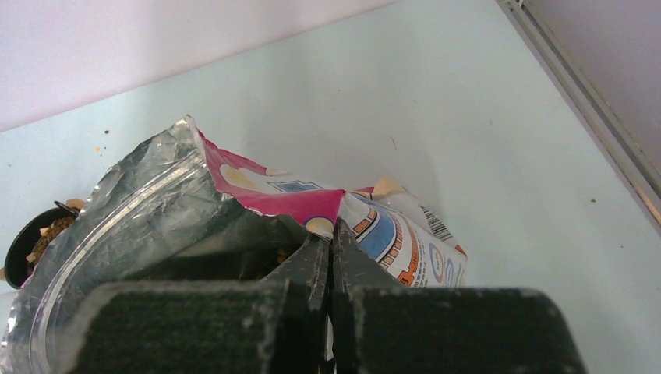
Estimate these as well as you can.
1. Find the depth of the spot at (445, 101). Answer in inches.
20.4in
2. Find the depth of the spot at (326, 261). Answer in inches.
3.8in
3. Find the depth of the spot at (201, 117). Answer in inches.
24.5in
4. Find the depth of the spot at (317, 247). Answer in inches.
4.2in
